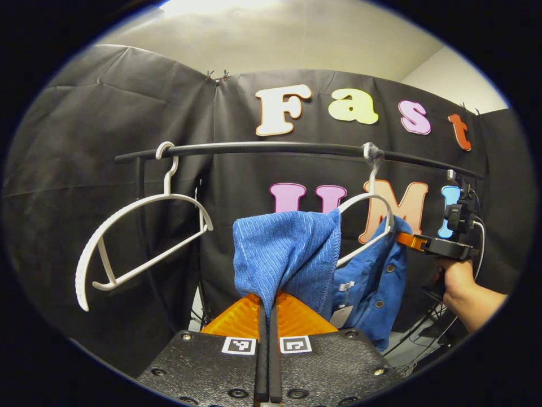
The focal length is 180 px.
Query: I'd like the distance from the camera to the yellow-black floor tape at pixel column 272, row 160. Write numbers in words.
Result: not in frame
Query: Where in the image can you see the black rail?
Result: column 295, row 148
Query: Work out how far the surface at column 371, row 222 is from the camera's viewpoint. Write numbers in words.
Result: sixty-four centimetres
